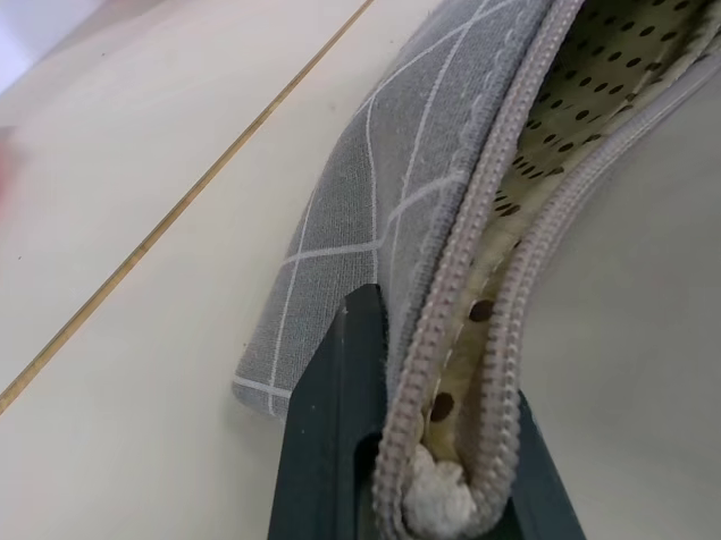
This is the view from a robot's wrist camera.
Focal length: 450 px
Okay, point (249, 135) versus point (520, 25): which one's closer to the camera? point (520, 25)
Okay, point (276, 100) versus point (160, 234): which one's closer to the camera? point (160, 234)
Okay, point (353, 247) versus point (173, 229): which one's closer to the camera? point (353, 247)
Along the viewing direction, how far away is point (388, 351)? [centimeters] 6.7 centimeters
What is the true 3D distance from point (353, 247) to point (173, 229)? [centimeters] 10.4 centimeters
